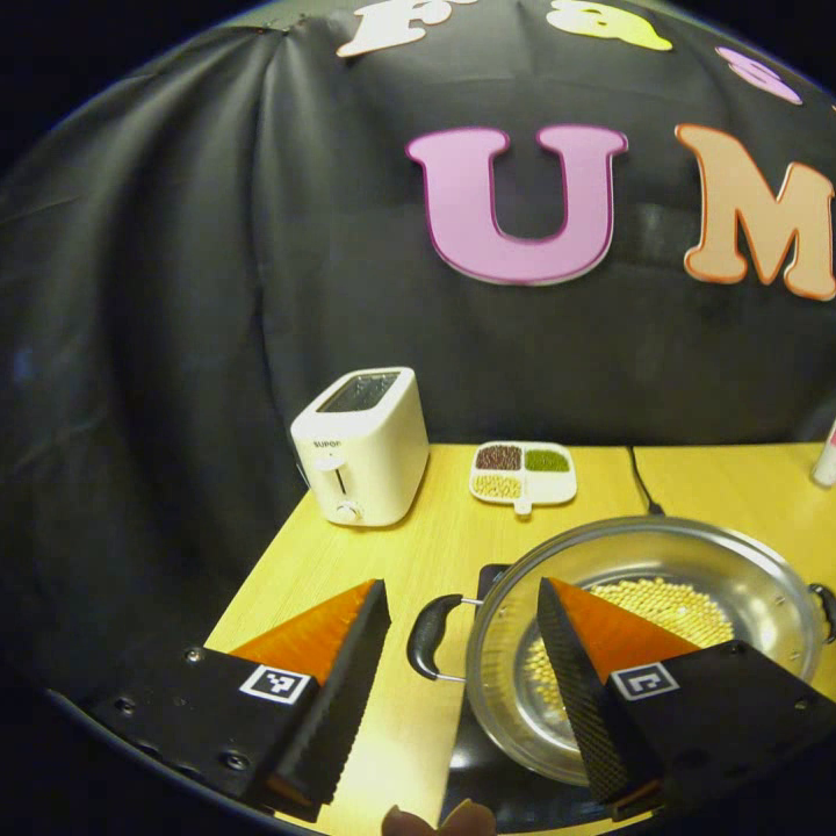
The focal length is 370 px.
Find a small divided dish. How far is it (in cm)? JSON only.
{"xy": [524, 477], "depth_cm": 53.6}
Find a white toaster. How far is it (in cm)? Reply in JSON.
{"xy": [359, 433], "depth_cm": 39.3}
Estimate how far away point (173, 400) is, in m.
0.444
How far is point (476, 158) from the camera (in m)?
0.411
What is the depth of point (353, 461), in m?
0.405
